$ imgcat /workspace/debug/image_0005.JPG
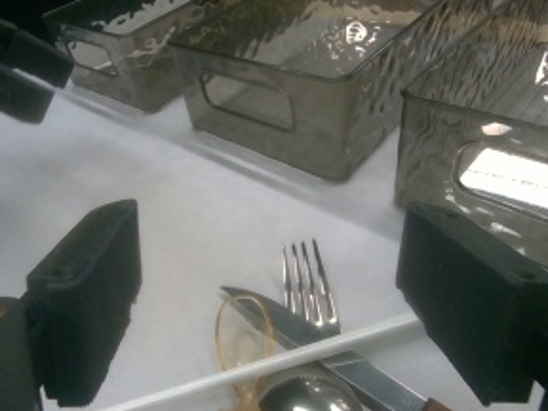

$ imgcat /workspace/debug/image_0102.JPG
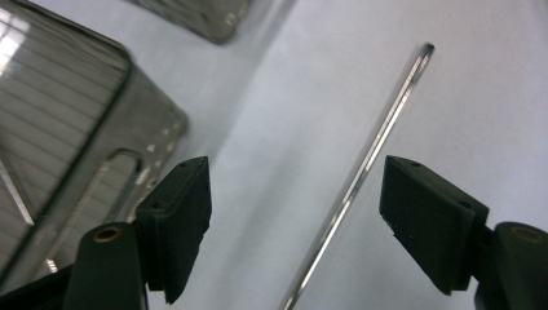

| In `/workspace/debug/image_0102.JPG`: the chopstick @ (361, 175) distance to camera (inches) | 7 |
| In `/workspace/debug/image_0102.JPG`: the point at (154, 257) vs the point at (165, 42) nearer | point at (154, 257) |
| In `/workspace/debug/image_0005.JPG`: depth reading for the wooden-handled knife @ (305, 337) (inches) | 8 |
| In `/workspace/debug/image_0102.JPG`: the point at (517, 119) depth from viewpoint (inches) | 7 |
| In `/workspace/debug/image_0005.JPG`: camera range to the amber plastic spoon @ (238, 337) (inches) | 8 |
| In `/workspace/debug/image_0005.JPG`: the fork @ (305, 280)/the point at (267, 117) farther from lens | point at (267, 117) |
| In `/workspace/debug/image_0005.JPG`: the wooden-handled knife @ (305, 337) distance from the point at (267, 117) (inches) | 7 |
